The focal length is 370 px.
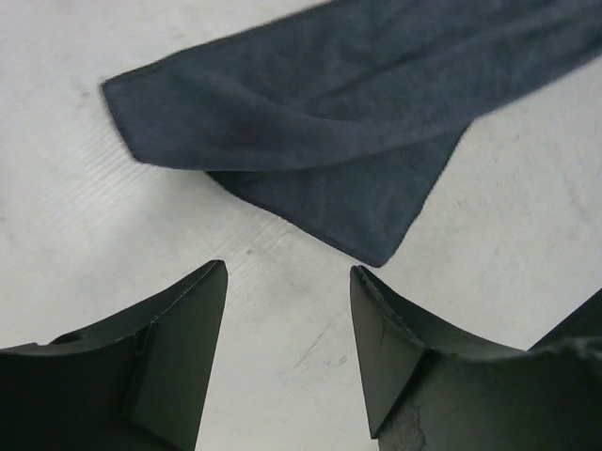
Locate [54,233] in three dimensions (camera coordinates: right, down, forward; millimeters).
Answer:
(-160, 2, 239)

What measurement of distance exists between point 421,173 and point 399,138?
3.4 centimetres

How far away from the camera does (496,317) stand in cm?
34.4

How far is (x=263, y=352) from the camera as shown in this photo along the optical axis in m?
0.299

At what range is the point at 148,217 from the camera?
250 millimetres

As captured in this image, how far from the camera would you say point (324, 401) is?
1.074ft

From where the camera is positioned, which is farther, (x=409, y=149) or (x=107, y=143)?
(x=409, y=149)

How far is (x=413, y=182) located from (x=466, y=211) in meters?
0.058

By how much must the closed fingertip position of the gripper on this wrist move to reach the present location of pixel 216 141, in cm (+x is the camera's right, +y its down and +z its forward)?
(-4.9, -7.5, 9.4)

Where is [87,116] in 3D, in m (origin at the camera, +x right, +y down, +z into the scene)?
(-0.130, -0.069, 0.225)

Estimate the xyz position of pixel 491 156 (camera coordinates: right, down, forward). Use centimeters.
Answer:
(15.5, -5.9, 29.5)

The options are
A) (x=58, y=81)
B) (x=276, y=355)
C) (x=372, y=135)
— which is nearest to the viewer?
(x=58, y=81)

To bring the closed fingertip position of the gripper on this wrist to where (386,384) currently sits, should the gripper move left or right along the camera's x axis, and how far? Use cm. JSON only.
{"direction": "right", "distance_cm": 2.6}

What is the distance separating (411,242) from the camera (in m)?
0.301

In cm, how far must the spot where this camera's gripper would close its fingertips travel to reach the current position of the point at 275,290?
14.1

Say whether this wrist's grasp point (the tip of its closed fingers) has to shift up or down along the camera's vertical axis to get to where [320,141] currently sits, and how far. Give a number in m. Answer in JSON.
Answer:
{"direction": "up", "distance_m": 0.078}

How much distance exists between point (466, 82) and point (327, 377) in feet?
0.859

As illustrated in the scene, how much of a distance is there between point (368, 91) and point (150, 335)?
0.229 m

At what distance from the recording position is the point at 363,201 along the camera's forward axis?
280mm

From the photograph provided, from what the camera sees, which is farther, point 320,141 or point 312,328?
point 312,328

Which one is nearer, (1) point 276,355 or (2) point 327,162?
(2) point 327,162

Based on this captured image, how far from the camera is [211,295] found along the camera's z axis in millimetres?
129

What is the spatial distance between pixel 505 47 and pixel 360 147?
0.436 ft

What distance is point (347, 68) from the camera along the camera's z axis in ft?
0.820

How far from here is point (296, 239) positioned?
0.278 metres

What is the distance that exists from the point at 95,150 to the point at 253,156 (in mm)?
99

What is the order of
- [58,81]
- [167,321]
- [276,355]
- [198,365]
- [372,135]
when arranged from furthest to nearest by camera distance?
[276,355], [372,135], [58,81], [198,365], [167,321]
